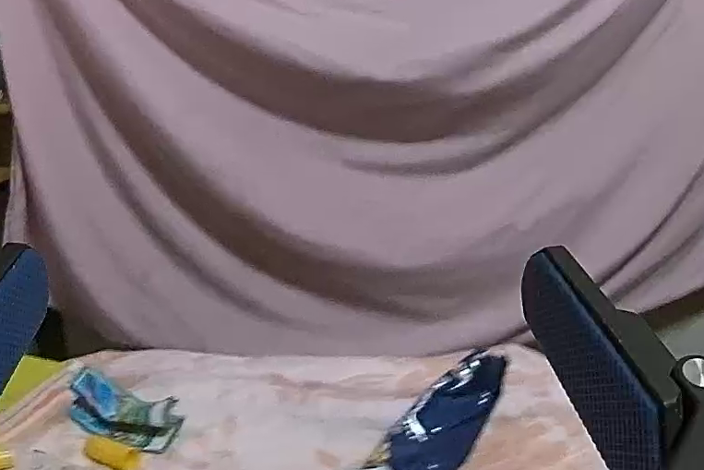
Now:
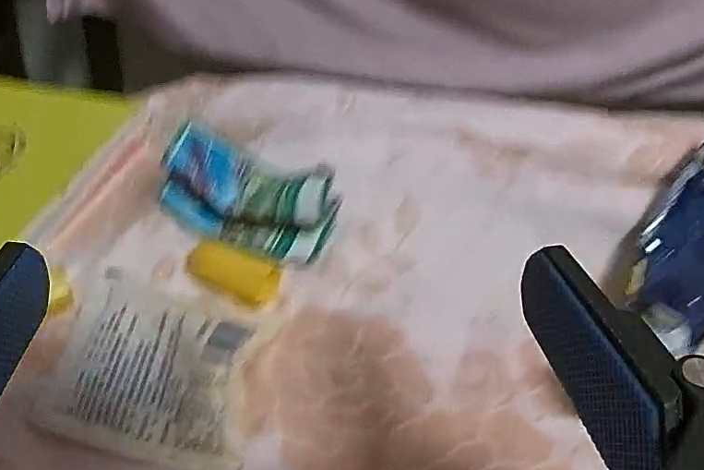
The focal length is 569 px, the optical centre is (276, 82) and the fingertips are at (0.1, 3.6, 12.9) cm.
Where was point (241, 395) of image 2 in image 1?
out of view
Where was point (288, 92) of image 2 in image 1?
[163, 357]
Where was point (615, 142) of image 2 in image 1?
[390, 373]
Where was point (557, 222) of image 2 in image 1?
[336, 426]
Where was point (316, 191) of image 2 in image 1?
[159, 408]
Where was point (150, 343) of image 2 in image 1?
out of view
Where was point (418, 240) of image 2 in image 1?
[236, 440]
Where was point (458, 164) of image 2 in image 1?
[266, 396]
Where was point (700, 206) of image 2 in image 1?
[453, 404]
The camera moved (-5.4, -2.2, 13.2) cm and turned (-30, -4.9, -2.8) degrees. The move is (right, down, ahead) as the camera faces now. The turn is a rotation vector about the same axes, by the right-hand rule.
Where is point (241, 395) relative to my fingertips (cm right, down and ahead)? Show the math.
Match in image 1: out of view, so can't triangulate
Depth by eye ≈ 14.7 cm
Right of the camera ≈ -1.0 cm
Down from the camera ≈ 9.1 cm
From the fingertips = (right, down, depth) − fingertips = (-1.0, 9.1, 14.7) − (0.1, 3.6, 12.9) = (-1.1, 5.5, 1.8) cm
Between the fingers? no
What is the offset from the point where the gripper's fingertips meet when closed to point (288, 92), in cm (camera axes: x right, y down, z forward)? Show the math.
Match in image 1: (163, 357)
Lens distortion: too large to triangulate
Depth by eye ≈ 27.0 cm
Right of the camera = (x − centre x) × depth ÷ focal length = (288 − 276) × 27.0 ÷ 569 = 0.6 cm
Down from the camera = (y − centre y) × depth ÷ focal length = (92 − 82) × 27.0 ÷ 569 = 0.5 cm
From the fingertips = (right, down, depth) − fingertips = (0.6, 0.5, 27.0) − (0.1, 3.6, 12.9) = (0.5, -3.1, 14.1) cm
Between the fingers? no
